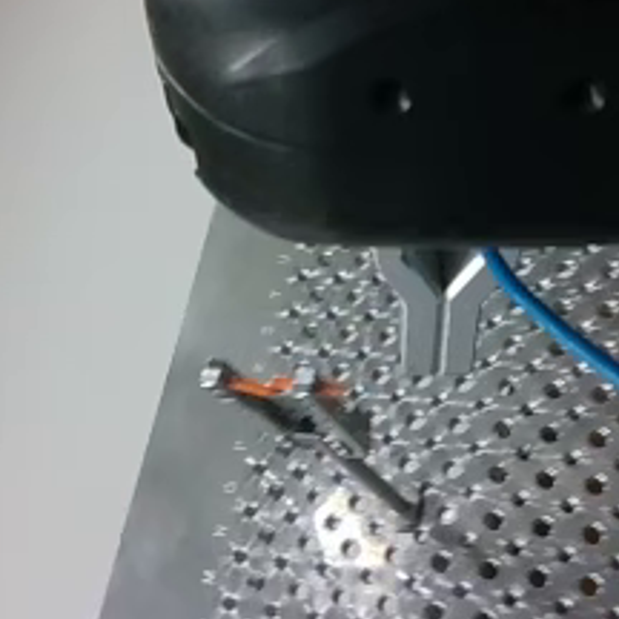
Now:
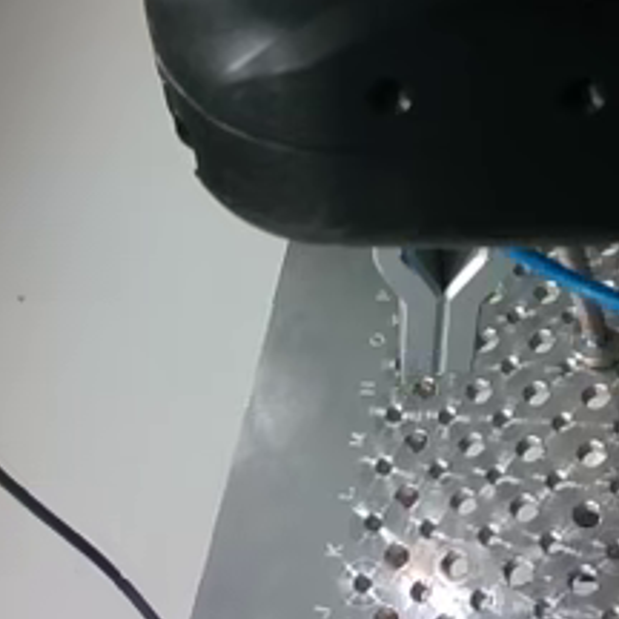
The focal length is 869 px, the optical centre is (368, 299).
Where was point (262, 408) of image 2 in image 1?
[132, 541]
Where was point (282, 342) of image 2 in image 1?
[151, 482]
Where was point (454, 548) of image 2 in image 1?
out of view
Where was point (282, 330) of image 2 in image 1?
[152, 471]
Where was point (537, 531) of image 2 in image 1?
out of view
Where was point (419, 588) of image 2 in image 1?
out of view
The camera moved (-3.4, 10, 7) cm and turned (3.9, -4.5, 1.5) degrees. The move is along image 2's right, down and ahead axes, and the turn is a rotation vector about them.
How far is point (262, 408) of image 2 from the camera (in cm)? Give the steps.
Match in image 1: (132, 541)
Lens distortion: small
Corrected for the turn = (132, 541) rotated by (-3.9, 4.5, -1.5) degrees = (207, 606)
Parallax in y = 606 - 408 = 198 px
Pixels from centre = 606 - 299 = 307 px
Depth = (focal length * move down - pixels from centre * move ahead) / parallax = (869 * 10 - 307 * 7) / 198 = (8690 - 2149) / 198 = 6541 / 198 = 33.0 cm
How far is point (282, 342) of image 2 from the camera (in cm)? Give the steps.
Match in image 1: (151, 482)
Lens distortion: small
Corrected for the turn = (151, 482) rotated by (-3.9, 4.5, -1.5) degrees = (225, 546)
Parallax in y = 546 - 342 = 204 px
Pixels from centre = 546 - 299 = 247 px
Depth = (focal length * move down - pixels from centre * move ahead) / parallax = (869 * 10 - 247 * 7) / 204 = (8690 - 1729) / 204 = 6961 / 204 = 34.1 cm
